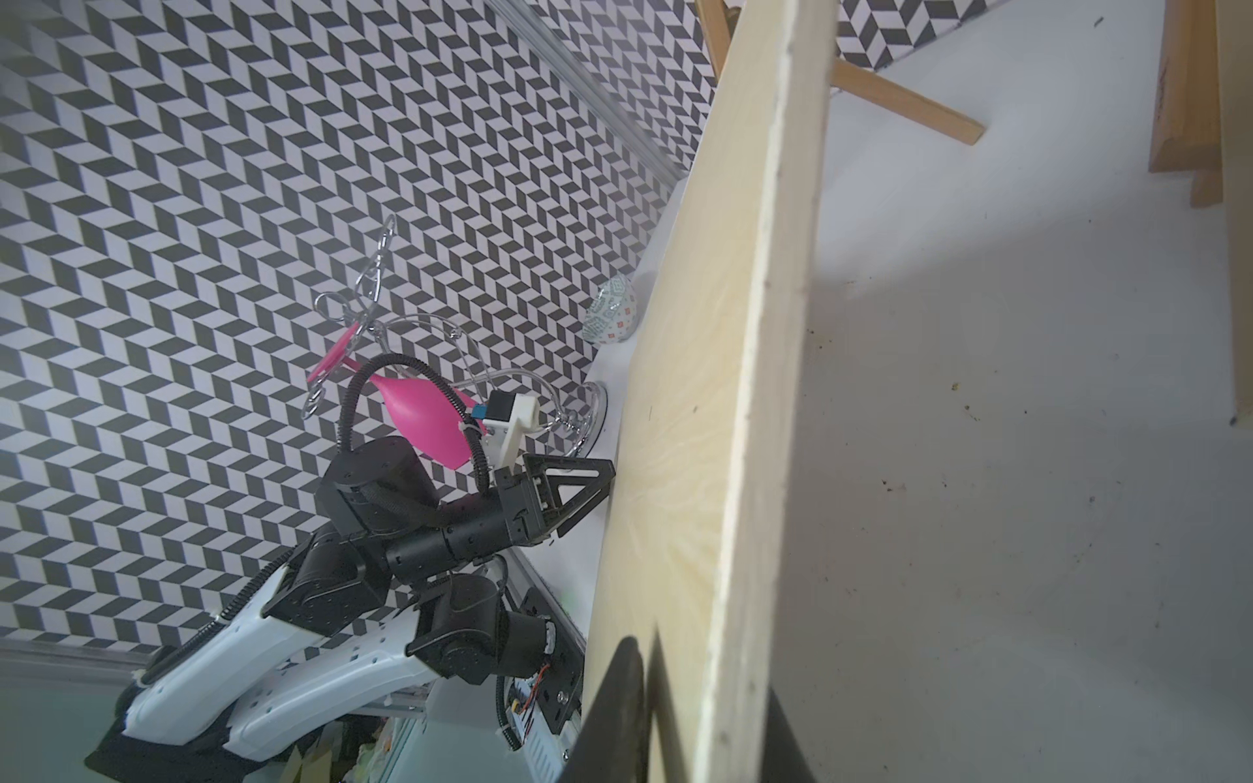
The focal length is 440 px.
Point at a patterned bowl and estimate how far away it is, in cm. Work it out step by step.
Position in the image: (611, 316)
Opposite edges: (596, 343), (631, 285)
Apparent span = √((631 − 596)² + (343 − 285)²) = 68 px
Actual span ≈ 10.5 cm
Distance from the camera = focal length × actual span ÷ apparent span = 440 × 10.5 ÷ 68 = 67.9 cm
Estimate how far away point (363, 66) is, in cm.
61.0
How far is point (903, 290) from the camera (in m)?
0.342
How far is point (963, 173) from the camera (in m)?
0.347
